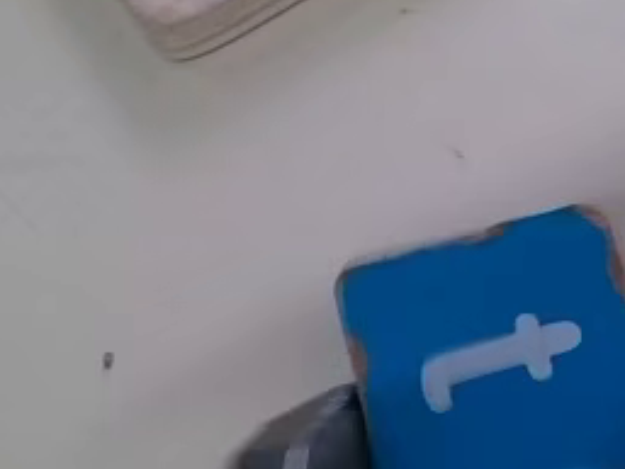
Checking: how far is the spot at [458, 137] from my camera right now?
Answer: That's 12.5 centimeters.
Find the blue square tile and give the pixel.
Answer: [509, 368]
